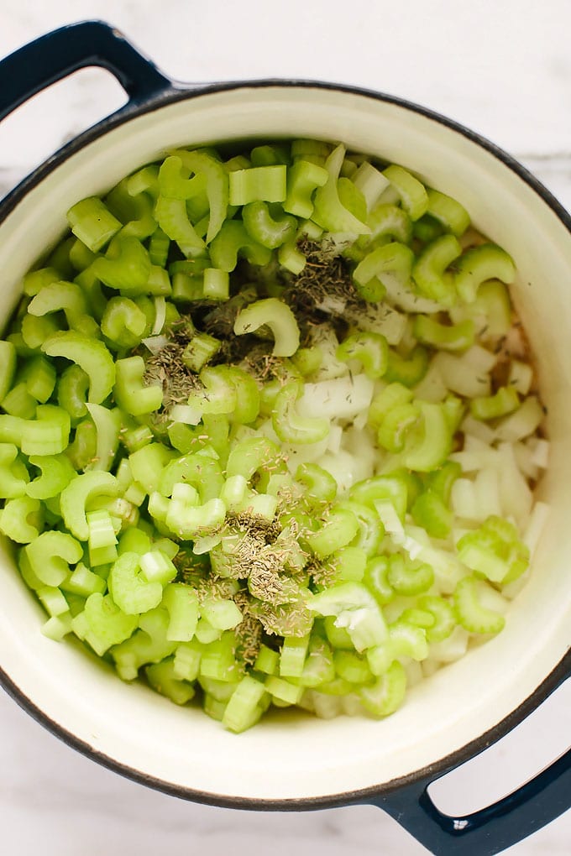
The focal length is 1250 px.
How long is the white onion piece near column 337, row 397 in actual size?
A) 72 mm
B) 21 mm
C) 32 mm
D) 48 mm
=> C) 32 mm
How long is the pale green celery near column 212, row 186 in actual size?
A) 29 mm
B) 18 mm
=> A) 29 mm
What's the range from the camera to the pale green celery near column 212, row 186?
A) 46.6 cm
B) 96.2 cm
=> A) 46.6 cm
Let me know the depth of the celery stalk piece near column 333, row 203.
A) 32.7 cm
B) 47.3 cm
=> B) 47.3 cm
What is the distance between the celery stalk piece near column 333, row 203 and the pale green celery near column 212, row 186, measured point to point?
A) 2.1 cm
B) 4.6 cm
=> B) 4.6 cm
